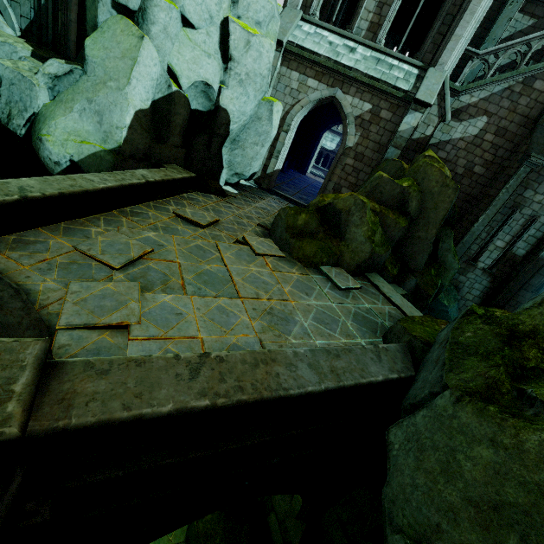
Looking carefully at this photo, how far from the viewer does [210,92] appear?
32.3ft

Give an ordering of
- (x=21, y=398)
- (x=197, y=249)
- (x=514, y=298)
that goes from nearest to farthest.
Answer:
(x=21, y=398), (x=197, y=249), (x=514, y=298)

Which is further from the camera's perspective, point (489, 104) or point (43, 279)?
point (489, 104)

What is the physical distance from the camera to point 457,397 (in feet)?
10.2

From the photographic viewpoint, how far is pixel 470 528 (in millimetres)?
2347

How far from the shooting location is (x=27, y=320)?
11.9 ft

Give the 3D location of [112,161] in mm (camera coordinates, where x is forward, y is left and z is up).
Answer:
(8138, 4709, 3256)

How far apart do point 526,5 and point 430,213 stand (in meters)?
11.5

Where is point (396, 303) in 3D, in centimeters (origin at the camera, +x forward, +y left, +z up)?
(840, -378, -95)

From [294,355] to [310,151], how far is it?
75.7 feet

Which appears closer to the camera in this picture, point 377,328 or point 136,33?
point 377,328

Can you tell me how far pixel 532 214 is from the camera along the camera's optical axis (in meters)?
12.6

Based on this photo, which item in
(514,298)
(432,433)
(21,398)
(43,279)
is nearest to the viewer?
(21,398)

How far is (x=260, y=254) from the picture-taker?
7812mm

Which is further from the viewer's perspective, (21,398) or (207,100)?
(207,100)

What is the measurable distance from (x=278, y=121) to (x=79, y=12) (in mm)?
8691

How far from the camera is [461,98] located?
12.5m

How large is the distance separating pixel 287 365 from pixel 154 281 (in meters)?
3.11

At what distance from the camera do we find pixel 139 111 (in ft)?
27.5

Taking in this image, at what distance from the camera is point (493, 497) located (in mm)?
2380

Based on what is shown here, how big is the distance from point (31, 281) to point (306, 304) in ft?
16.9

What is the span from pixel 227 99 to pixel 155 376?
10.2m

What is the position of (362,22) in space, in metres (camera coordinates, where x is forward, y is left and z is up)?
(11.98, -3.93, 10.78)
